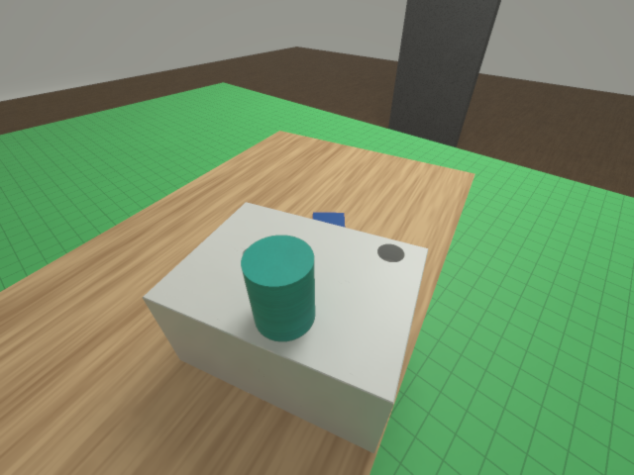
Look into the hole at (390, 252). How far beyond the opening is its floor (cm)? 1.4
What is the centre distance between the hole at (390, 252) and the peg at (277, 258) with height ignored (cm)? 8.0
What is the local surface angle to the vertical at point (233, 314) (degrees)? 90
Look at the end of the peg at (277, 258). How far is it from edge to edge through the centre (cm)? 3.3
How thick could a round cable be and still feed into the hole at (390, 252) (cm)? 1.8
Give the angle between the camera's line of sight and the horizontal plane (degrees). 40
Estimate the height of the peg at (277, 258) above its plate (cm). 4.2
